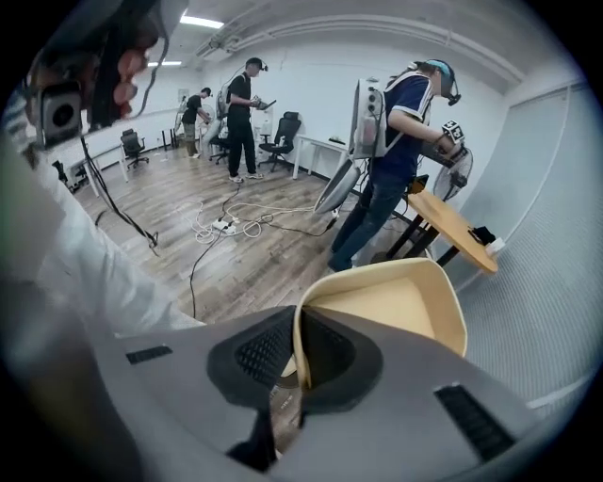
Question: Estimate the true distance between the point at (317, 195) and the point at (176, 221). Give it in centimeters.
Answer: About 178.6 cm

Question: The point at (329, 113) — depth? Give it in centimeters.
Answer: About 190.7 cm

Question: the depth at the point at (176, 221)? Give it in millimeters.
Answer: About 1146 mm

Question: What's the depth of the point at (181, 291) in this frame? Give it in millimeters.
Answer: About 748 mm

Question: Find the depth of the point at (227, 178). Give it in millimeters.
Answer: About 1956 mm

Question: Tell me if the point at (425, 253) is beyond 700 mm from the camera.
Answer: Yep

